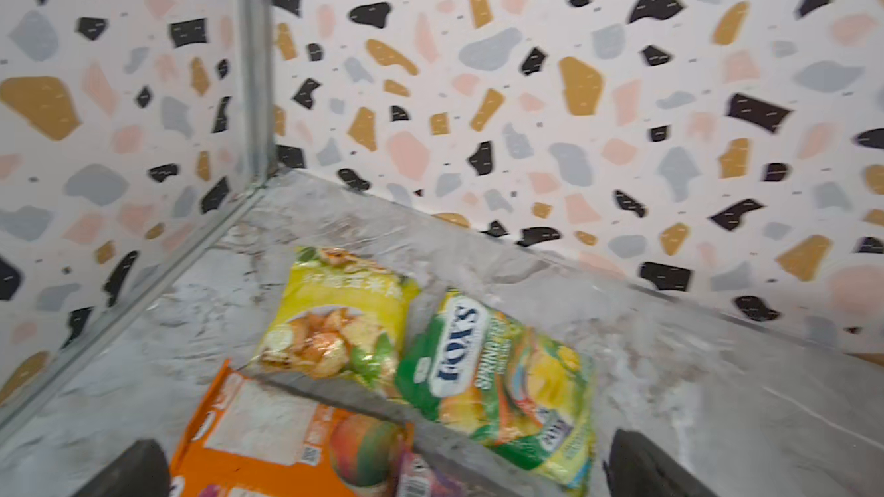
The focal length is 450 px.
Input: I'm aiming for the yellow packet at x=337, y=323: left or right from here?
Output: left
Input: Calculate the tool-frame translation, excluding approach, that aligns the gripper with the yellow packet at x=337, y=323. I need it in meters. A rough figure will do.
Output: left 0.04; down 0.15
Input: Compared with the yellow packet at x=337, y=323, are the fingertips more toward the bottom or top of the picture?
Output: bottom
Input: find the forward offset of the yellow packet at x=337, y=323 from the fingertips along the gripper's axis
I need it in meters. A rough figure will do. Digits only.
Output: 0.21
